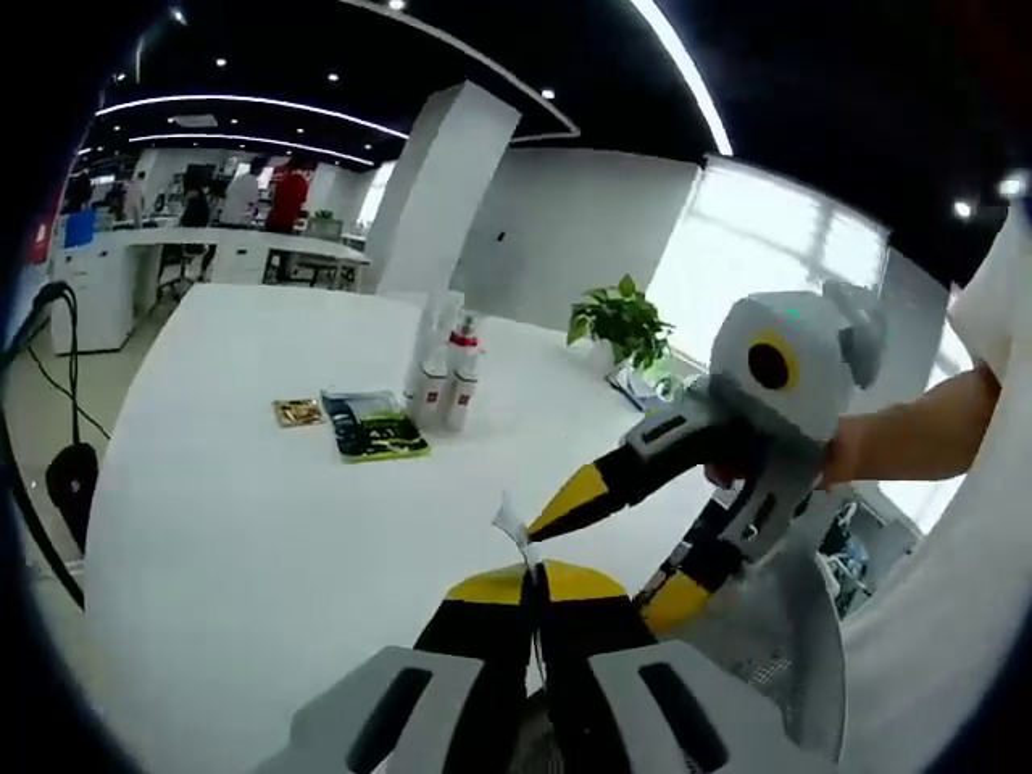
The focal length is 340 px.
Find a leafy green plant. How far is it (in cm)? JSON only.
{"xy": [618, 315], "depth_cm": 112.9}
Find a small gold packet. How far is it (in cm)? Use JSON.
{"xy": [302, 411], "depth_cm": 37.1}
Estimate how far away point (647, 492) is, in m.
0.170
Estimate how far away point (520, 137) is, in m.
2.982
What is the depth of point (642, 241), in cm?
246.9
